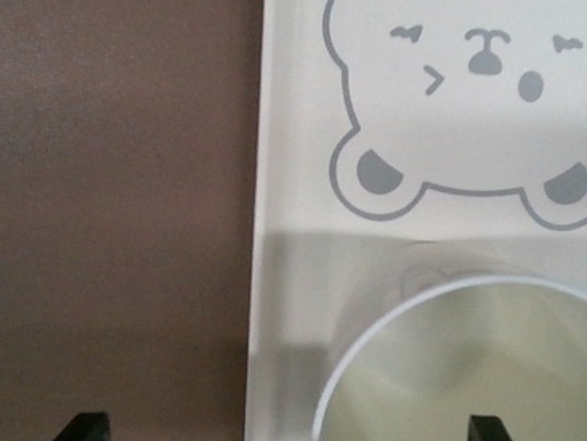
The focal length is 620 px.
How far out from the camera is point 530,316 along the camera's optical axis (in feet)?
0.636

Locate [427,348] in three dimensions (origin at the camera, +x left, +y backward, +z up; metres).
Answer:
(-0.045, -0.206, -0.043)

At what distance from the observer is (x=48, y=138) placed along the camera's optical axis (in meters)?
0.204

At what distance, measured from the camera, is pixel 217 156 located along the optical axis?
0.204m

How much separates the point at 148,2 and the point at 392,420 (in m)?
0.153

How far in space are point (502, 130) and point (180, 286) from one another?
0.118 meters

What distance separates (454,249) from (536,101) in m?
0.054

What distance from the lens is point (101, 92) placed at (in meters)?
0.202

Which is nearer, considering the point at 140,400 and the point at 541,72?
the point at 541,72

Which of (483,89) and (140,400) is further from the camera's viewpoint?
(140,400)

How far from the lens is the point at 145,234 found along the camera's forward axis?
0.684 ft

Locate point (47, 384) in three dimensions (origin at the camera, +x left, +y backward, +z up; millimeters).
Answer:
(84, -217, -56)

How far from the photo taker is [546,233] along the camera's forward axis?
0.202m

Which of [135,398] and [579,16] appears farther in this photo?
[135,398]

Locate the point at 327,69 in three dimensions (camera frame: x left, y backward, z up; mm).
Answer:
(-11, -195, 48)

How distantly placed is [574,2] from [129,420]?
20.3 cm

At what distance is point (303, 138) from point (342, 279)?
0.157 feet

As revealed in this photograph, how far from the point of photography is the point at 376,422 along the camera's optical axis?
0.641 feet

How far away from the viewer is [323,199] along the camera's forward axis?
0.662 ft

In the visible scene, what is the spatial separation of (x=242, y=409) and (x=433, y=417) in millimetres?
65

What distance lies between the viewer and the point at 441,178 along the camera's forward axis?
20.0 centimetres
